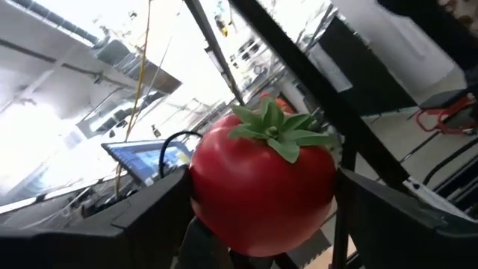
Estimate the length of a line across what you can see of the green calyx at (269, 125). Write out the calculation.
Actual size ≈ 3.8 cm
Edges: (233, 110), (317, 145)
Size in the image = √((317 − 233)² + (145 − 110)²) = 91 px
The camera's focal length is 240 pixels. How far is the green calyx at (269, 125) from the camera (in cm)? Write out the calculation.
Distance from the camera = focal length × actual size ÷ size in the image = 240 × 3.8 ÷ 91 = 10.0 cm
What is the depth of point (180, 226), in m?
0.091
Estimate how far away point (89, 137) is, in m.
3.729
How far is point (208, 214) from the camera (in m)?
0.100
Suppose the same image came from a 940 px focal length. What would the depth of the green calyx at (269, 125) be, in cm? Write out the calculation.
Distance from the camera = focal length × actual size ÷ size in the image = 940 × 3.8 ÷ 91 = 39.3 cm
